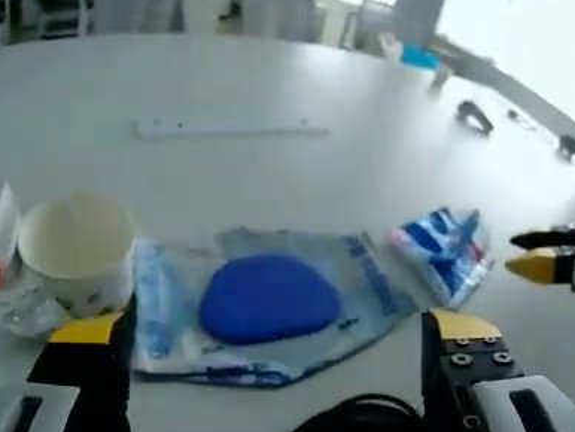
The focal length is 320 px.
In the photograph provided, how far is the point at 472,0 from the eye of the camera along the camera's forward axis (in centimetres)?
181.9

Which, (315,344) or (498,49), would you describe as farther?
(498,49)

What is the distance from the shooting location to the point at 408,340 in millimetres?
241

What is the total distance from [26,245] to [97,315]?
0.061 meters

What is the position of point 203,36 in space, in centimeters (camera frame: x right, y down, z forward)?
(-24.2, -52.3, 79.9)

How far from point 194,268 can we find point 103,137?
0.781 feet

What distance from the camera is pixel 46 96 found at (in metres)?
0.388

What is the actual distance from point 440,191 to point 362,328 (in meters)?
0.284

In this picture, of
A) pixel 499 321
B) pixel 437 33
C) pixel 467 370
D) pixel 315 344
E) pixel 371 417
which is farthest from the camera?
pixel 437 33

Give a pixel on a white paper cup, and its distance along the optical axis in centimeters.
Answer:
(76, 253), 14.6 centimeters

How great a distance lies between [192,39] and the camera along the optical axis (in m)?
0.748

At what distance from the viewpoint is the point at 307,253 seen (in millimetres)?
274

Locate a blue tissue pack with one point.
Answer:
(443, 251)

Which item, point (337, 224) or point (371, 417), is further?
point (337, 224)

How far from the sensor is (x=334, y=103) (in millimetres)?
585

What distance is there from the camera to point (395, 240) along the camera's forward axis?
323mm

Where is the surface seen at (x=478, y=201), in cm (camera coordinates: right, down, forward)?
(30.6, -1.5, 44.1)

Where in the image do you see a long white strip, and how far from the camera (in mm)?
(230, 127), 424 mm

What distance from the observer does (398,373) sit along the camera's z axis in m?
0.217

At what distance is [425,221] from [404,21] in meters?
2.008
